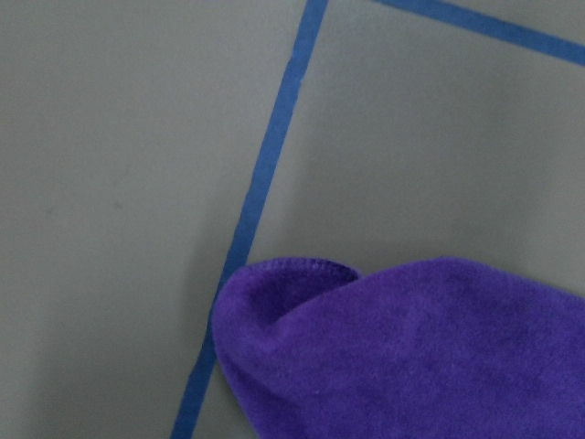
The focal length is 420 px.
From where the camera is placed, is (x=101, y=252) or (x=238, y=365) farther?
(x=101, y=252)

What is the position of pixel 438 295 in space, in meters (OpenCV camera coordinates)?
(0.066, 0.036, 0.194)

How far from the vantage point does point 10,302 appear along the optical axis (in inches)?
8.05

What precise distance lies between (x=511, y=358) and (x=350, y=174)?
116 millimetres

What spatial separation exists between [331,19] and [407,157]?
0.255ft

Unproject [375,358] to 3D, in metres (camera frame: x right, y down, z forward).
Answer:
(0.036, 0.063, 0.188)

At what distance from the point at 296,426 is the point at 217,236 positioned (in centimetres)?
9.5

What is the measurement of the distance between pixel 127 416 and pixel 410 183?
0.587ft

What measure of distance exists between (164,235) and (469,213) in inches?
5.89

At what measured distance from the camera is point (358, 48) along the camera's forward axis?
0.208 meters

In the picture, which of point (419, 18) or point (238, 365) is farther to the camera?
point (419, 18)

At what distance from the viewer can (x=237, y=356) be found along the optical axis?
7.21 inches

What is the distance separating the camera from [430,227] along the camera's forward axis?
0.683ft

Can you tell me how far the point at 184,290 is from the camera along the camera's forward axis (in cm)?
20.6

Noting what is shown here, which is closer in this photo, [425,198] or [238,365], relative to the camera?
[238,365]

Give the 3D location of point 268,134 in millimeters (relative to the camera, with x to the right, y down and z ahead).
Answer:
(-12, -41, 207)

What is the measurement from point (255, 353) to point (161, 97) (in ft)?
0.423

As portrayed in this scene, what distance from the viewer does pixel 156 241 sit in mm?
206

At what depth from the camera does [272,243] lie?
20.7cm

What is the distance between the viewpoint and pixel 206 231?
20.6 cm

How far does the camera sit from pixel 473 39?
0.209m
